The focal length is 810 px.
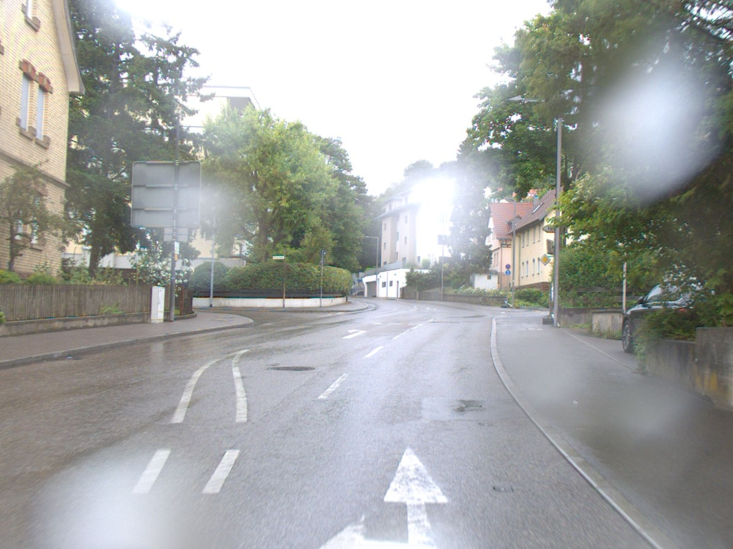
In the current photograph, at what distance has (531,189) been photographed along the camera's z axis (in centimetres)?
4013

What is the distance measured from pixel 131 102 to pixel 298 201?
1576 cm

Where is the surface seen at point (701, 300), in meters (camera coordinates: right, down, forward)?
(5.24, 0.38, 12.59)

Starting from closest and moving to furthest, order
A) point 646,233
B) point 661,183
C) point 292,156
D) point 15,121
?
1. point 661,183
2. point 646,233
3. point 15,121
4. point 292,156

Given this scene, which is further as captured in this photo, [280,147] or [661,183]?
[280,147]

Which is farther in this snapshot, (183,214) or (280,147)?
(280,147)

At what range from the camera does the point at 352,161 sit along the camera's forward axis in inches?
2982

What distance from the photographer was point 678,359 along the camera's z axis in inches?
470

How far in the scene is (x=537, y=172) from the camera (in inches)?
1406

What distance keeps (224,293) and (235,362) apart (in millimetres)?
29176

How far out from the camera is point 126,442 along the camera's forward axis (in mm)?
7793

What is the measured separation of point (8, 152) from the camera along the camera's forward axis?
884 inches

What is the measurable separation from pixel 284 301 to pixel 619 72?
121 feet

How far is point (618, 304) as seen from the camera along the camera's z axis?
2988 cm

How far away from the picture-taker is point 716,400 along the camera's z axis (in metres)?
10.3

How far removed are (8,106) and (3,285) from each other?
6638 millimetres

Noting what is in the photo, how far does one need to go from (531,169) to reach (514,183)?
229cm

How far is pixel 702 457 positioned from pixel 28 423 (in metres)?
6.64

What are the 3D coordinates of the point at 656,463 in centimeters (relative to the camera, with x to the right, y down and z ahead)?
(242, 150, 671)

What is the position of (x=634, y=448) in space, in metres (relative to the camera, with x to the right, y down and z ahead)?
(2.47, 1.54, 7.46)

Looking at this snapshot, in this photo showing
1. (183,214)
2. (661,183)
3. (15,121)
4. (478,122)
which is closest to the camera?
(661,183)

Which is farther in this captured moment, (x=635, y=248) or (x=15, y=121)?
(x=15, y=121)

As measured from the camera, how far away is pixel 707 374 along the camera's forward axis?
10.6 meters
